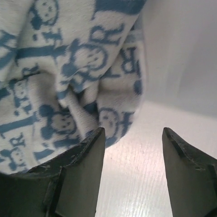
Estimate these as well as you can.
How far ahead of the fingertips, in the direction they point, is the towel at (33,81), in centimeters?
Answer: 5.5 cm.
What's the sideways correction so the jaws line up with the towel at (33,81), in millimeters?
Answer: It comes to 96 mm left.
